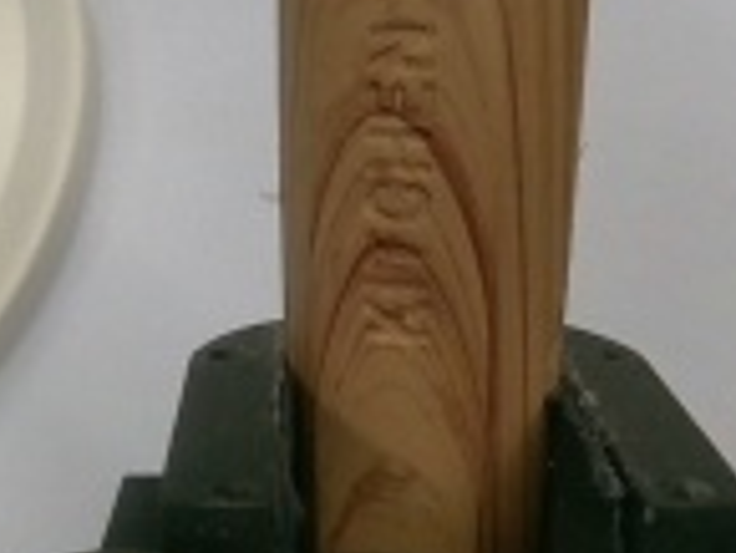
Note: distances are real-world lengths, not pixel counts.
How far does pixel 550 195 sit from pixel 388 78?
0.016 meters

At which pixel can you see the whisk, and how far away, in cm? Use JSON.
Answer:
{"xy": [439, 235], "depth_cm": 8.6}

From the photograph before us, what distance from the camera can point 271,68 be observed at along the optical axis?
248mm

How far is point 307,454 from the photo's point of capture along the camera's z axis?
9.1cm

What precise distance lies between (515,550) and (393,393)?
0.058ft

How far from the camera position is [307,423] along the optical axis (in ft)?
0.298

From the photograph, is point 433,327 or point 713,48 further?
point 713,48

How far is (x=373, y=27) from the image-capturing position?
0.276 feet

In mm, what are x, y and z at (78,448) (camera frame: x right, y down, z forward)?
(-57, 34, 212)

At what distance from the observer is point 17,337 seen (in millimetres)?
222

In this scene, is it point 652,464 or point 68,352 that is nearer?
point 652,464

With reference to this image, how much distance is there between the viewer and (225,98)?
0.244 m

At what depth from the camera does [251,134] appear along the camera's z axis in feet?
0.789

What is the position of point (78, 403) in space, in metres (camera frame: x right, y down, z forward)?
(-0.057, 0.025, 0.216)

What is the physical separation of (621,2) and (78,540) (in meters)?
0.166

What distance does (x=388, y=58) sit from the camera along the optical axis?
0.084 metres

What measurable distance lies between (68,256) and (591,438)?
0.166 meters
